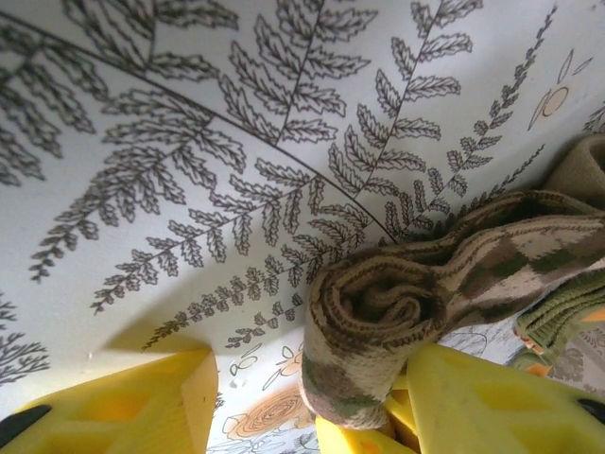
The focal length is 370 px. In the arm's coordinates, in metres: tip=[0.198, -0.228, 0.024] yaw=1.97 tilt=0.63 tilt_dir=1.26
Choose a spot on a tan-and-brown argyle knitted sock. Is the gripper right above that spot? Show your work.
Tan-and-brown argyle knitted sock: at (385, 302)
Where the gripper would land: (311, 359)
Error right in the picture ≈ 0.019 m
Error up in the picture ≈ 0.015 m
Picture right, in the arm's axes = (cos(yaw), sin(yaw)) = (cos(1.97), sin(1.97)) = (-0.389, 0.921)
Picture up, in the arm's axes = (-sin(yaw), cos(yaw)) = (-0.921, -0.389)
Move = error right * picture right + error up * picture up = 0.019 * (-0.389, 0.921) + 0.015 * (-0.921, -0.389) = (-0.021, 0.012) m
Target = tip + move = (0.198, -0.228) + (-0.021, 0.012) = (0.177, -0.216) m
Distance to move = sqrt((-0.021)^2 + 0.012^2) = 0.024 m
Lined up (within 0.02 m)? 0.024 >= 0.02, so no
